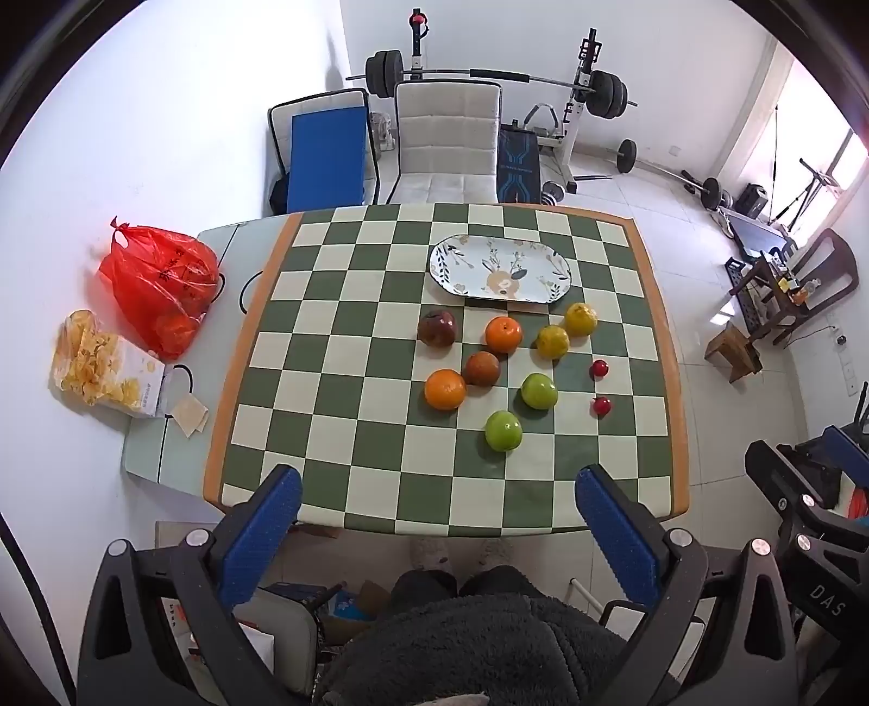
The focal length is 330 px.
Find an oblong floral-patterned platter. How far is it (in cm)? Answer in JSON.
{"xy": [472, 265], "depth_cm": 63.2}
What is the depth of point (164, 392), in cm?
55.0
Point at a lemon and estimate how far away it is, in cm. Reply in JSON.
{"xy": [553, 341], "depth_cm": 52.0}
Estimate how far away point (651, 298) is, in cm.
61.1
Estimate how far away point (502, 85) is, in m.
1.57
